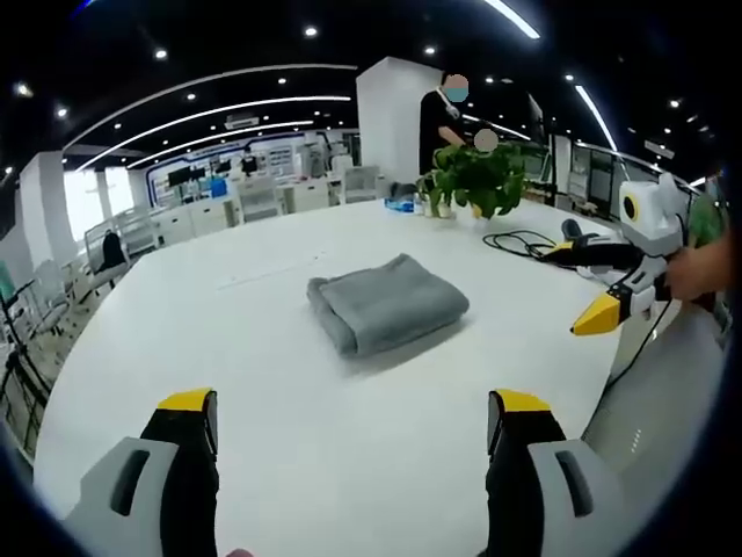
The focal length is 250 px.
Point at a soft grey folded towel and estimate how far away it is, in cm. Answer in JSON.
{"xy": [388, 303], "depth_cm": 33.1}
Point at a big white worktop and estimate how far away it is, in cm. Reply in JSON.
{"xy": [267, 383], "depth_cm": 25.8}
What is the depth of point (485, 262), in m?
0.526
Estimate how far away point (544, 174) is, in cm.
144.0
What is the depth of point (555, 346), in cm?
26.9
